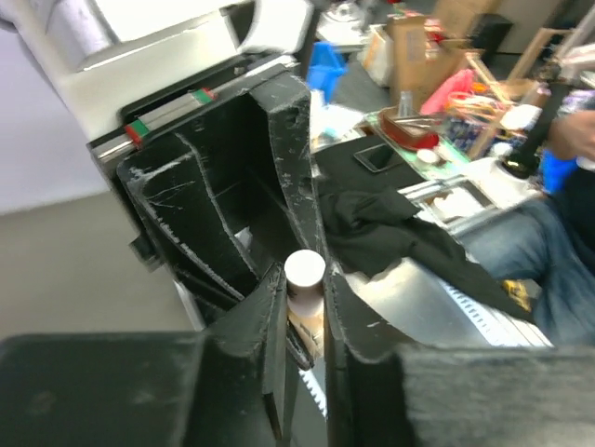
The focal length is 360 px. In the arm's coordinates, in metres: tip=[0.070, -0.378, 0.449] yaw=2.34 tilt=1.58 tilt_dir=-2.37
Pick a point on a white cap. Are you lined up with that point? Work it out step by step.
White cap: at (305, 269)
Spot straight below the gripper: below the image
Offset right in the image ≈ -0.003 m
Offset up in the image ≈ -0.011 m (measured parallel to the ground, though from here the point appears above the landing spot)
Image right, in the arm's axes = (cos(yaw), sin(yaw)) = (cos(2.34), sin(2.34)) = (-0.696, 0.718)
Image up, in the arm's axes = (-sin(yaw), cos(yaw)) = (-0.718, -0.696)
Move = offset right * image right + offset up * image up = -0.003 * (-0.696, 0.718) + (-0.011) * (-0.718, -0.696) = (0.010, 0.006) m
Target = tip + move = (0.070, -0.378) + (0.010, 0.006) = (0.080, -0.372) m
Length of the move = sqrt(0.010^2 + 0.006^2) = 0.012 m
Lined up (within 0.02 m)? 0.012 < 0.02, so yes
